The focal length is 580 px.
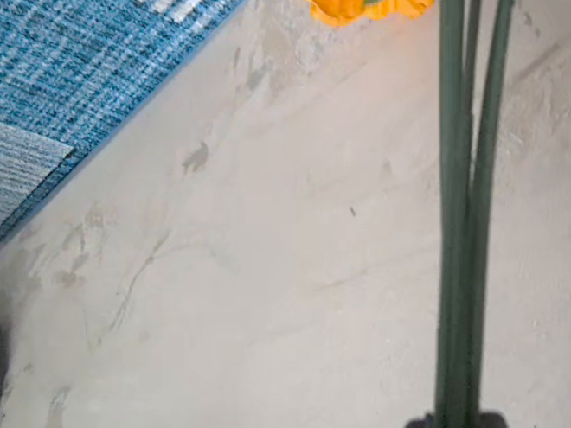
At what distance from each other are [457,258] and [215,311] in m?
0.248

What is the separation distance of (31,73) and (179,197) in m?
0.155

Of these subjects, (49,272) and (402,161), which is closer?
(402,161)

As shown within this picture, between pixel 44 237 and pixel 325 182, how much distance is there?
0.276 metres

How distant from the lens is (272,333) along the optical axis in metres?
0.290

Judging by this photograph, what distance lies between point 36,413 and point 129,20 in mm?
236

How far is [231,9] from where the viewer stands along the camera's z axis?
41.8 cm

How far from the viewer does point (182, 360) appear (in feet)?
1.102

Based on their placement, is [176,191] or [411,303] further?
[176,191]

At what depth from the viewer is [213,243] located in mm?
339

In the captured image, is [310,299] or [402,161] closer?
[402,161]

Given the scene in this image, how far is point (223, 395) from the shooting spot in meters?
0.307

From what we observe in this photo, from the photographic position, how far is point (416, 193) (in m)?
0.242

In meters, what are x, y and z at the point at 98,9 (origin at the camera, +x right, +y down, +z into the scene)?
(-0.114, -0.125, 0.409)

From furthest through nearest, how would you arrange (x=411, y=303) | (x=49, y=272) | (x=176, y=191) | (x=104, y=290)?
(x=49, y=272) > (x=104, y=290) > (x=176, y=191) > (x=411, y=303)

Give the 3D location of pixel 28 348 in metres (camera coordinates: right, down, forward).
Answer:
(-0.158, 0.078, 0.464)

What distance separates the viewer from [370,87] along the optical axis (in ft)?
0.899

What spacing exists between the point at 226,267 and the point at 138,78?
0.196 metres

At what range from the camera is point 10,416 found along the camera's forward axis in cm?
45.7

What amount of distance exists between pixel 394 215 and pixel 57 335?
0.890ft

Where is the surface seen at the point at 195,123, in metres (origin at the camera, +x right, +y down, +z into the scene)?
(-0.049, -0.053, 0.379)

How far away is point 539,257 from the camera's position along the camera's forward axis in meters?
0.196

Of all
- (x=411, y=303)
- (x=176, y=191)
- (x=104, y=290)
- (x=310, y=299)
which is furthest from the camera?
(x=104, y=290)
